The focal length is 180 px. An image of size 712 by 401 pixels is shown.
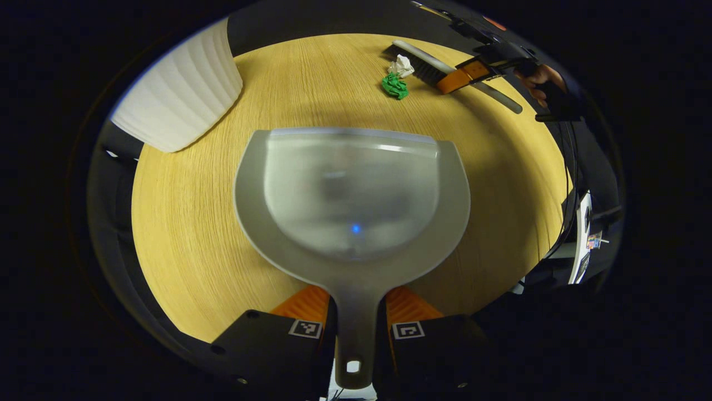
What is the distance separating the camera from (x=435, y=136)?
0.563 feet

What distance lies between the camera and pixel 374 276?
0.11m

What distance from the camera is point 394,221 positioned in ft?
0.46

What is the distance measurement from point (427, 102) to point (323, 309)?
0.26 m

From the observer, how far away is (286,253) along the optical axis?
0.383ft

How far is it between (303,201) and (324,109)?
112mm

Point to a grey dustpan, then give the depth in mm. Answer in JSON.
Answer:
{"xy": [351, 195], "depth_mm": 143}

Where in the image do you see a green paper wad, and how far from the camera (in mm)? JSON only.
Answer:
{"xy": [395, 86], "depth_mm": 160}

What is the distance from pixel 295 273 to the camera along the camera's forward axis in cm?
10.4

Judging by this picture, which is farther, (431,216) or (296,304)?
(431,216)

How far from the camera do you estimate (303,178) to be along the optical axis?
0.14m

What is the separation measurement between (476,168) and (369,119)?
0.455ft

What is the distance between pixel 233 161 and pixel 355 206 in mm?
129

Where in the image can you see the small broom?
[428,64]

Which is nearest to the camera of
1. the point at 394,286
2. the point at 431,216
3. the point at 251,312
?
the point at 251,312

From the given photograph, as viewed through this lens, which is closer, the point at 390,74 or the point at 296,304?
the point at 296,304

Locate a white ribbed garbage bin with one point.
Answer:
(178, 92)

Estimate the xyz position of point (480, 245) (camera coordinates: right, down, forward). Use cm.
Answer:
(13.6, 5.3, 15.2)

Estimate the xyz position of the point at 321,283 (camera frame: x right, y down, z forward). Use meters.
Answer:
(-0.023, 0.062, 0.105)

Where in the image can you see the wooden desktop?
(183, 222)

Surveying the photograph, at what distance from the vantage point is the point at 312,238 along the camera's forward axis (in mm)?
133

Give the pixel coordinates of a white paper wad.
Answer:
(401, 65)

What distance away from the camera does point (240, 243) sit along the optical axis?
125 millimetres
